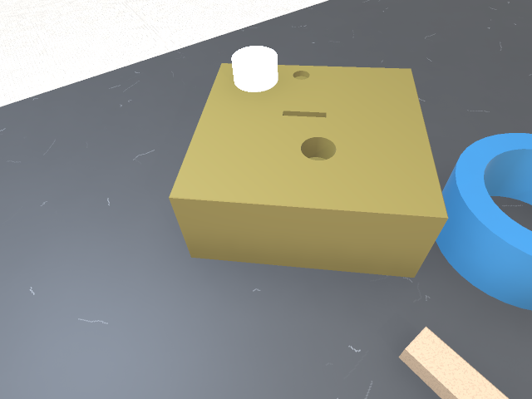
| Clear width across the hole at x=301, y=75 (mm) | 13 millimeters |
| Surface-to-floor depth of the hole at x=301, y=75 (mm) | 5 millimeters |
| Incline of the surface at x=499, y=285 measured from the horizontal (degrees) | 90 deg |
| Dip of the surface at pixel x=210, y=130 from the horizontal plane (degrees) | 0 deg |
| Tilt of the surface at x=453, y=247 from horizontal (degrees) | 90 deg |
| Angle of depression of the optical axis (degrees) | 50 deg |
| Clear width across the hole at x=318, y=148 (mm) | 22 millimeters |
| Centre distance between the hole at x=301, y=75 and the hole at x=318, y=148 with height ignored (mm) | 85 millimeters |
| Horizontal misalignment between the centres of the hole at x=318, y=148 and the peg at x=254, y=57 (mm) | 90 millimeters |
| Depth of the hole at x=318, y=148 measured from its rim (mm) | 17 millimeters |
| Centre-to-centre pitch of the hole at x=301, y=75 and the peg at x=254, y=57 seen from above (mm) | 35 millimeters |
